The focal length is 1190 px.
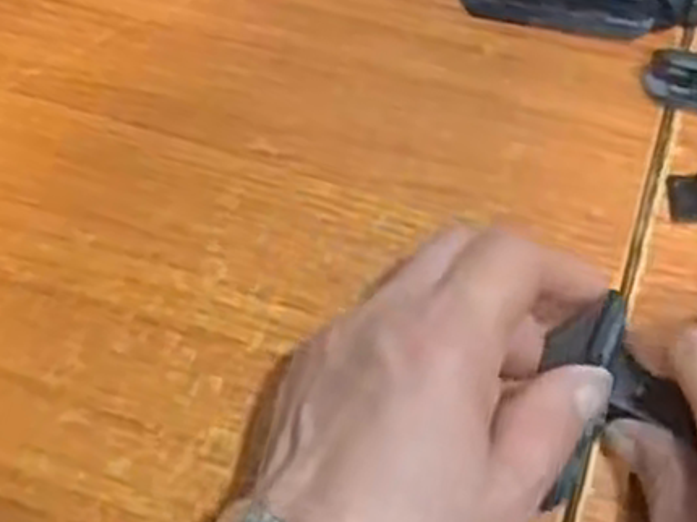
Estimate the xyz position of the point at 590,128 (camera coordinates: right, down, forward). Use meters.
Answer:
(0.092, -0.051, 0.452)

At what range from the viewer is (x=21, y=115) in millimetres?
464

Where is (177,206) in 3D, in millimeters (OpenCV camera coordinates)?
(-63, -20, 437)

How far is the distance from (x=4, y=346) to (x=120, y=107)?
0.101 meters

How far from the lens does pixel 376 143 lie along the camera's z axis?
0.454m

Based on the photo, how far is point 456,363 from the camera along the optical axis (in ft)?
1.078

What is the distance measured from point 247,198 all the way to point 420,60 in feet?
0.303

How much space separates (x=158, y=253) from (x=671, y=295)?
0.182 m

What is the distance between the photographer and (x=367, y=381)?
1.090ft

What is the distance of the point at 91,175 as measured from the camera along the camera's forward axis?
0.446 meters

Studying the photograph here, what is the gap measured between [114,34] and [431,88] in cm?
13.1

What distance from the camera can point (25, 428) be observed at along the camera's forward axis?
0.410 m

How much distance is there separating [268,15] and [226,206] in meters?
0.090

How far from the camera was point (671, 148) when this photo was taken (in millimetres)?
442

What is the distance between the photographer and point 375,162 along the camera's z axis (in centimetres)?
45.1

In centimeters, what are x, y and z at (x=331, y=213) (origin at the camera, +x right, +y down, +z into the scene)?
(-0.6, -1.8, 44.2)

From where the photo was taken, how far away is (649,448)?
1.234 ft
